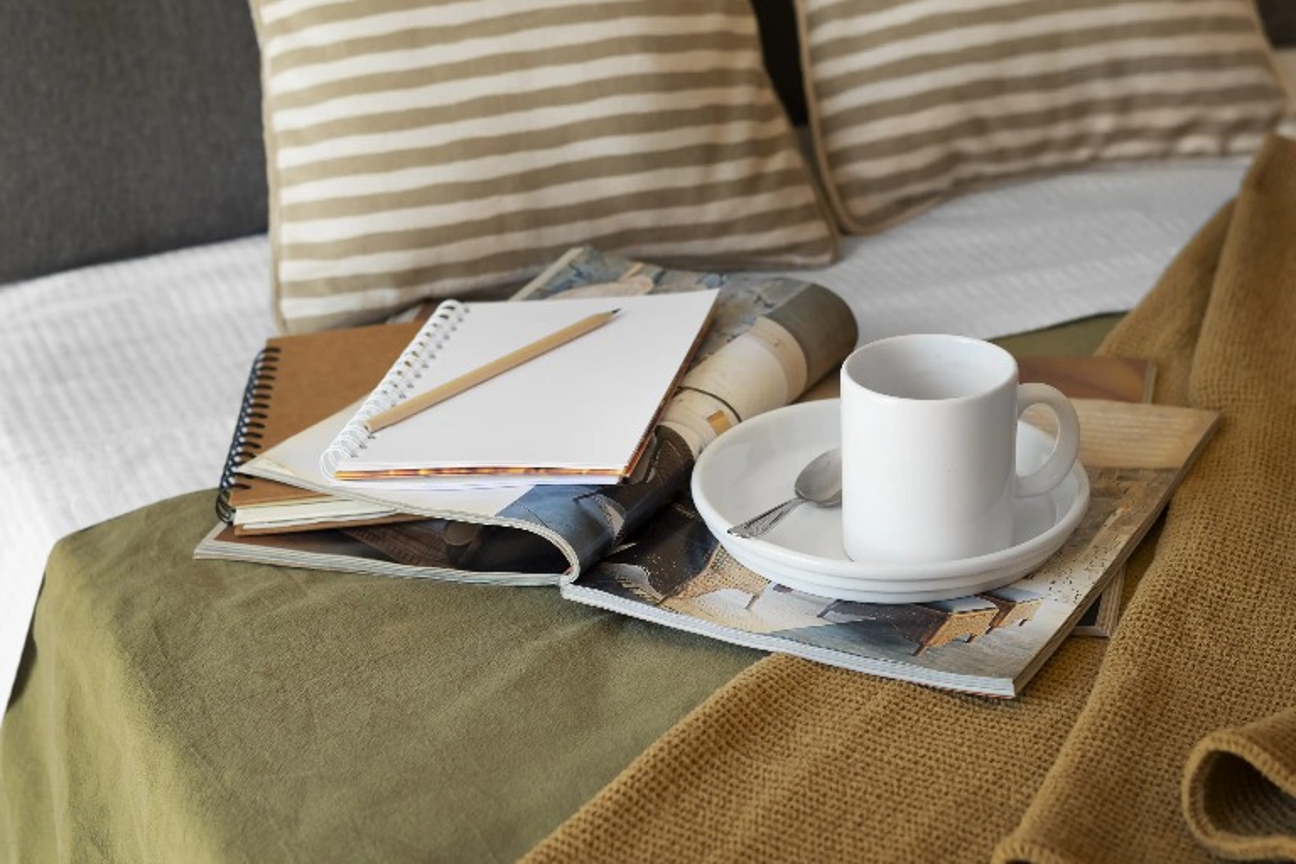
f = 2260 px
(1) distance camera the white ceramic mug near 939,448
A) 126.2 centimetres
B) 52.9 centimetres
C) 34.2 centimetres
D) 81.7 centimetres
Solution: D
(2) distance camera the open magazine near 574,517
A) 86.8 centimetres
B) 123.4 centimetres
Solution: A
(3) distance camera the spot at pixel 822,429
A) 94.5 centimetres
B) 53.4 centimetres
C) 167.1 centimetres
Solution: A
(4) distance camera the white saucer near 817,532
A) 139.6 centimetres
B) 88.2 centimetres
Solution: B
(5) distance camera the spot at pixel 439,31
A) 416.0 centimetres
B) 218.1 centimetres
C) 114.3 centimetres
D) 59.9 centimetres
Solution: C
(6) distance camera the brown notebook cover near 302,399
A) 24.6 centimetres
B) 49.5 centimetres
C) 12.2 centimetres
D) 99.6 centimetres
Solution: D
